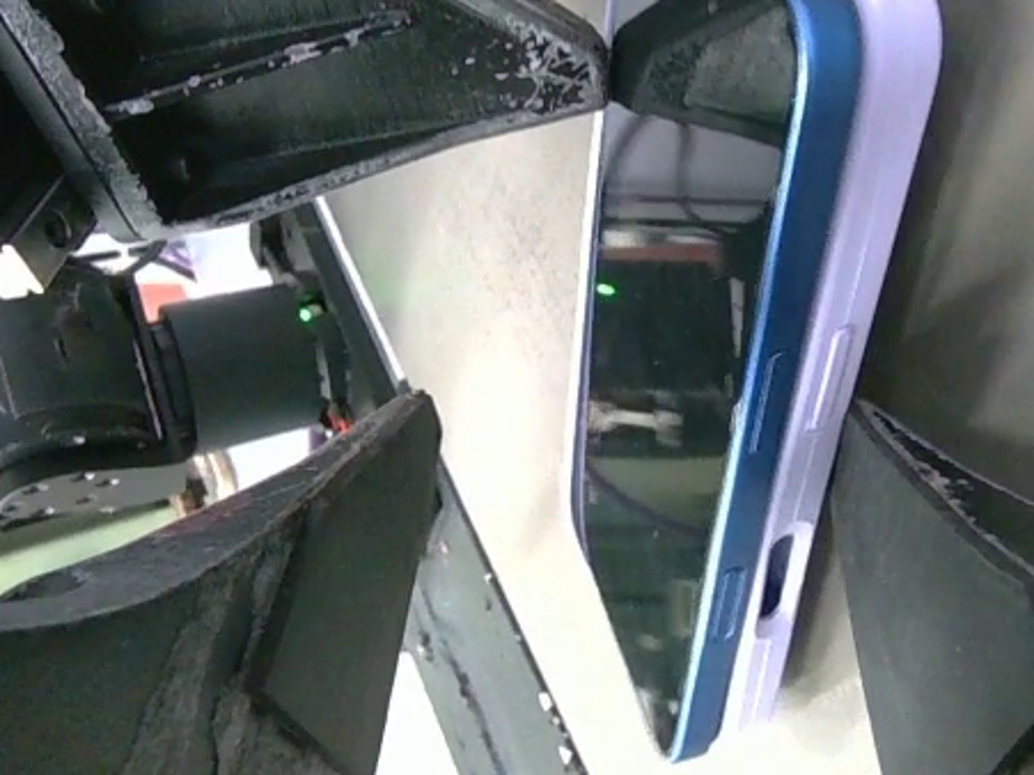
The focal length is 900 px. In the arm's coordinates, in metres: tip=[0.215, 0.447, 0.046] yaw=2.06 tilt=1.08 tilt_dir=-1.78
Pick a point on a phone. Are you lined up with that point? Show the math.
Phone: pixel (769, 111)
Going straight down, the gripper lands at: (656, 406)
Offset right in the picture ~ 0.033 m
Offset up in the picture ~ 0.051 m
Picture right, in the arm's axes = (cos(yaw), sin(yaw)) = (cos(2.06), sin(2.06)) = (-0.470, 0.883)
Picture up, in the arm's axes = (-sin(yaw), cos(yaw)) = (-0.883, -0.470)
Move = offset right * picture right + offset up * picture up = 0.033 * (-0.470, 0.883) + 0.051 * (-0.883, -0.470) = (-0.061, 0.005) m
Target = tip + move = (0.215, 0.447) + (-0.061, 0.005) = (0.154, 0.452) m
Distance to move = sqrt((-0.061)**2 + 0.005**2) = 0.061 m
Lined up (within 0.02 m)? 0.061 >= 0.02, so no
